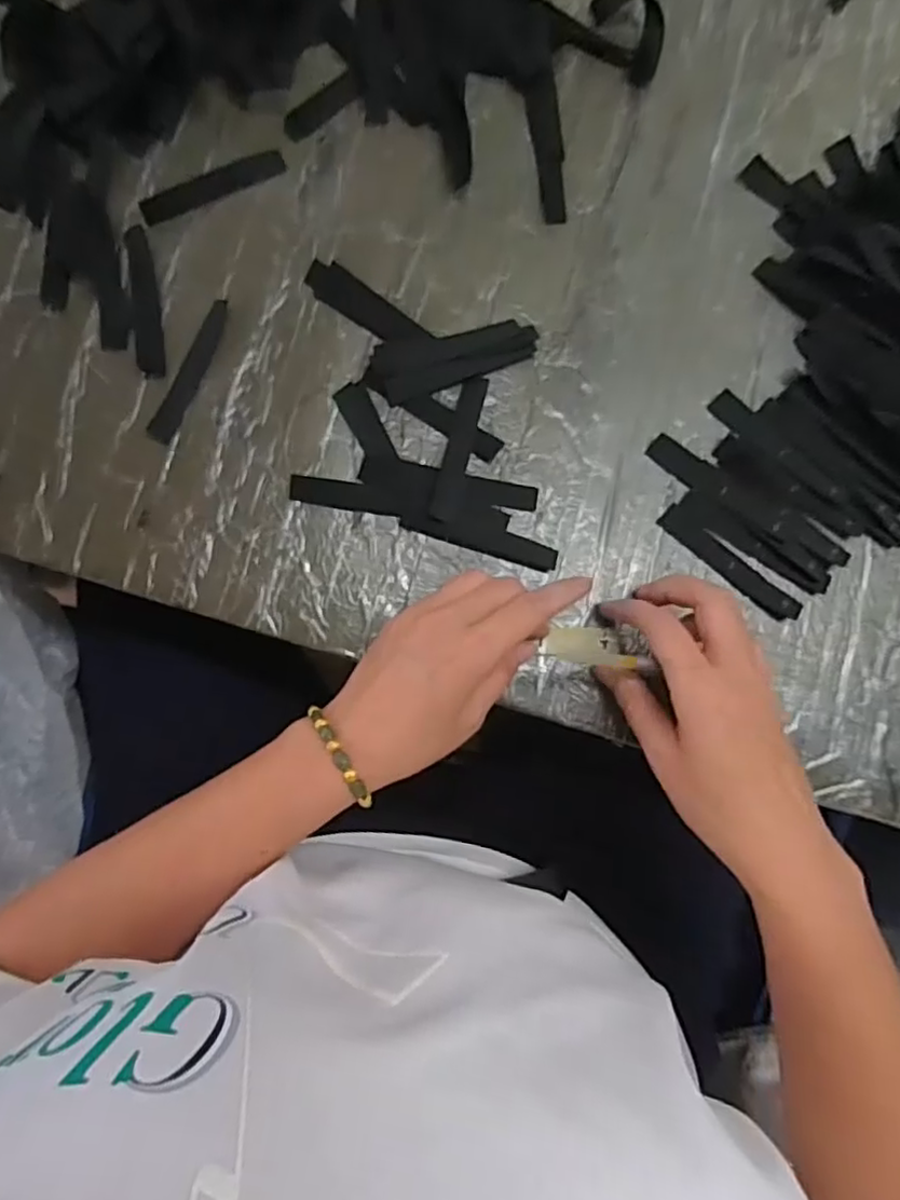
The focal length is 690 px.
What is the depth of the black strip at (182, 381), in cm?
41.6
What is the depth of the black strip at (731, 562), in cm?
39.4
